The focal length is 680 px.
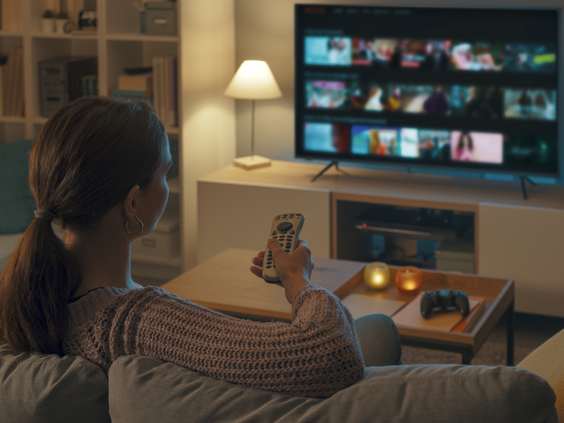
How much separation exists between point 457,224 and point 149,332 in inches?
100

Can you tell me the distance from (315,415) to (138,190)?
18.7 inches

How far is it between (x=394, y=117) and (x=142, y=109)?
2445 millimetres

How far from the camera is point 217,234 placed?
352cm

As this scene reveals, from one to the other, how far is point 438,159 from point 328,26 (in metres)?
0.86

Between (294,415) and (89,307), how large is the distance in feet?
1.29

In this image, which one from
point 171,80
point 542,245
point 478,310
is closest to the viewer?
point 478,310

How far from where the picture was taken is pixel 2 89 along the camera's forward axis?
3866 mm

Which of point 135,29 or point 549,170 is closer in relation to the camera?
point 549,170

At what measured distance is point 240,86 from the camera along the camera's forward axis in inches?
135

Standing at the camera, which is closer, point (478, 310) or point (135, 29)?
point (478, 310)

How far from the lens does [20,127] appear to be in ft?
13.2

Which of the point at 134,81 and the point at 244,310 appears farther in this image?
the point at 134,81

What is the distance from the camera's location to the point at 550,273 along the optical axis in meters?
2.93

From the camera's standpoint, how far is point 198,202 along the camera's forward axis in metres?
3.51

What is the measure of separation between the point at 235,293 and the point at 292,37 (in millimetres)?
1909

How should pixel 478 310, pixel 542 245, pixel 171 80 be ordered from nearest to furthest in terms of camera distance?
pixel 478 310, pixel 542 245, pixel 171 80

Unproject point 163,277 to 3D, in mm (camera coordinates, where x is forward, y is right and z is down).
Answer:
(3736, -653, 366)

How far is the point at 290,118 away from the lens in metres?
3.83

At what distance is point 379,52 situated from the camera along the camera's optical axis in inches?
131

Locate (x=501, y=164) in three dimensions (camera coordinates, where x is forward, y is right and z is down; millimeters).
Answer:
(3231, 1040, -224)

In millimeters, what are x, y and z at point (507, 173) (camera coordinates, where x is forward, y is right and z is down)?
(3202, 1058, -177)

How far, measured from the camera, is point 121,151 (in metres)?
1.01
